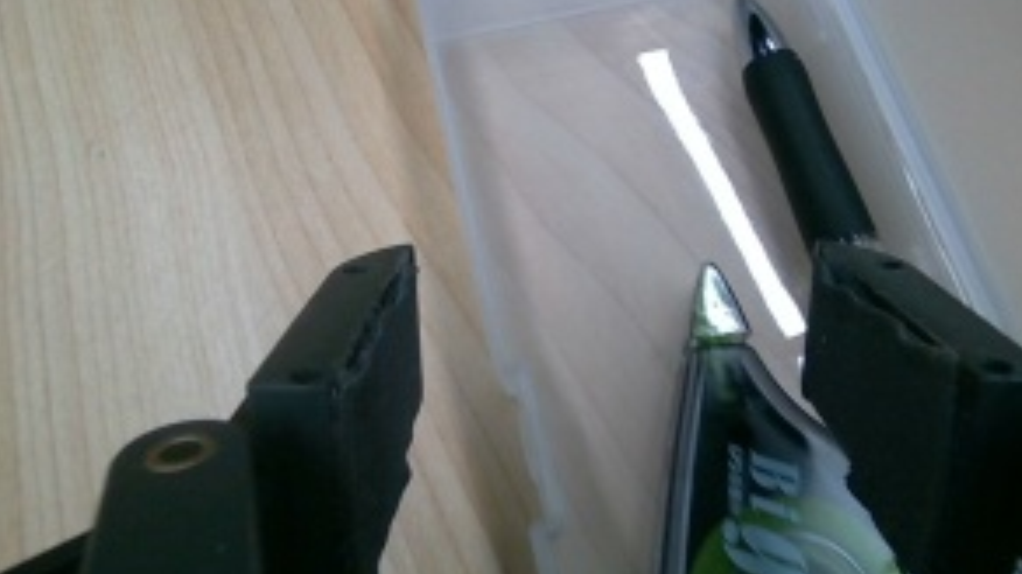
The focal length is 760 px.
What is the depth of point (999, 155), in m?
0.15
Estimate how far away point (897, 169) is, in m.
0.14
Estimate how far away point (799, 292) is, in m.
0.14
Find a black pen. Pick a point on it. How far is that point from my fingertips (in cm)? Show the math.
Where the fingertips would meet: pixel (611, 289), depth ≈ 11.2 cm
Black pen: pixel (827, 204), depth ≈ 12.8 cm
Ahead = object depth - fingertip depth = 12.8 - 11.2 = 1.6 cm
Right of the fingertips ≈ 3.8 cm
Down from the fingertips ≈ -1.3 cm
Total distance = sqrt(ahead^2 + right^2 + down^2) = sqrt(1.6^2 + 3.8^2 + (-1.3)^2) = 4.3 cm
